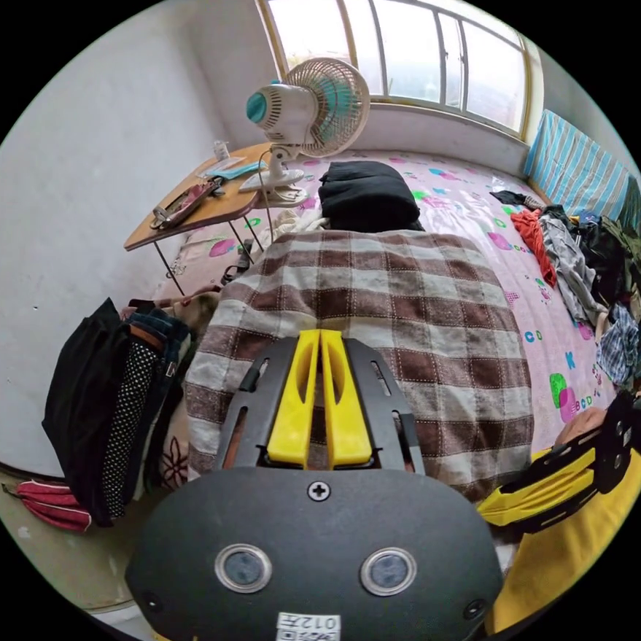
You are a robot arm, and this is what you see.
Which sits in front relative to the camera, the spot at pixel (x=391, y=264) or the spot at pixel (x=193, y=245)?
spot at pixel (x=391, y=264)

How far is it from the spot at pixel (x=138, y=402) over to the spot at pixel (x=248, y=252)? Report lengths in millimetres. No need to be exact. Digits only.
748

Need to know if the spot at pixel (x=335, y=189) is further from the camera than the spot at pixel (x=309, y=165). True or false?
False

